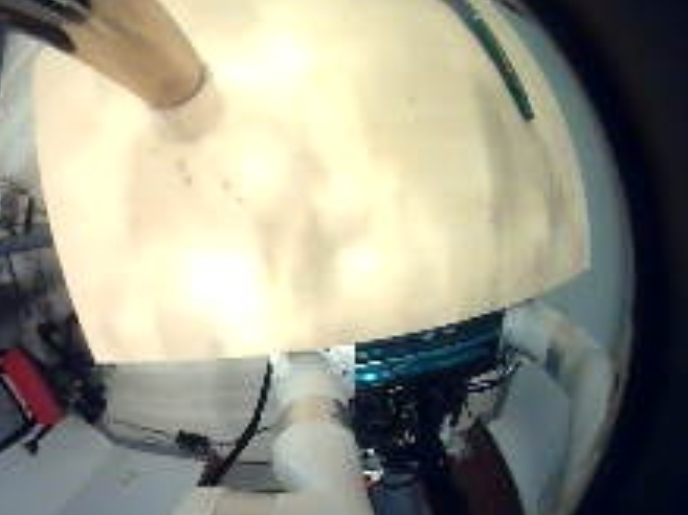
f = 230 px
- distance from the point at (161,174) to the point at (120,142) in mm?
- 96 millimetres
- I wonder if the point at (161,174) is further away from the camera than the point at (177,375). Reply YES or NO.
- NO
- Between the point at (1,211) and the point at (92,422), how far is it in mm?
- 1616 millimetres
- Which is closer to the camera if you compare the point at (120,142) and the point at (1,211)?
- The point at (120,142)
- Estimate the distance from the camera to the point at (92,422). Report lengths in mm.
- 704 millimetres
